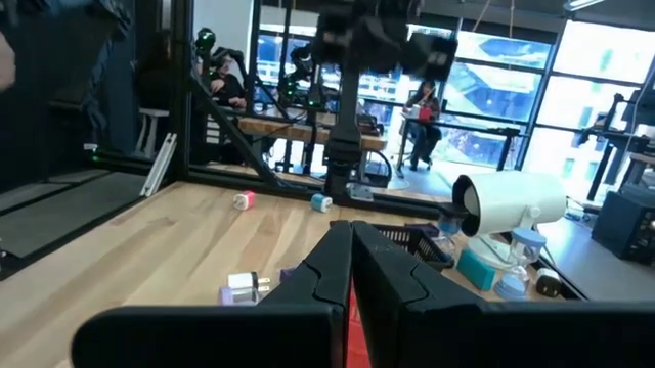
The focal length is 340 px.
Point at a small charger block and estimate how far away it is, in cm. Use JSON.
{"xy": [478, 272], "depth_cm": 50.0}
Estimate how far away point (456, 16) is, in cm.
376.2
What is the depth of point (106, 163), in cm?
77.5
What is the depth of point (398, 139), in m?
3.929
